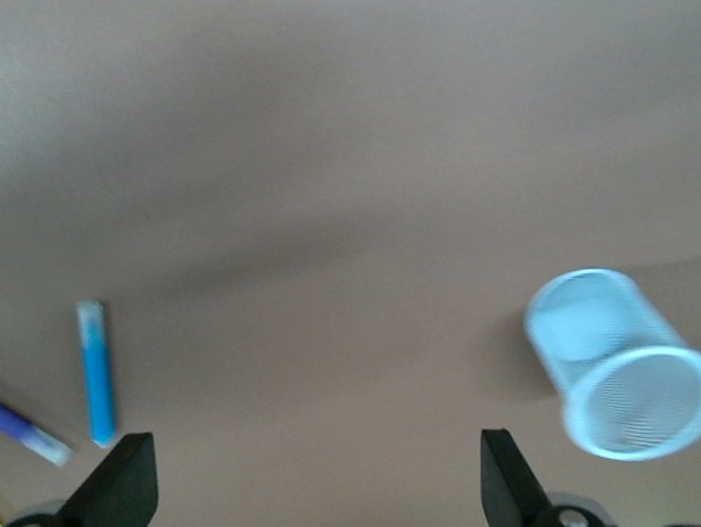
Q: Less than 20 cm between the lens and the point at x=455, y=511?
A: No
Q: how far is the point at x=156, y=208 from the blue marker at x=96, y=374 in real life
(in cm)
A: About 14.9 cm
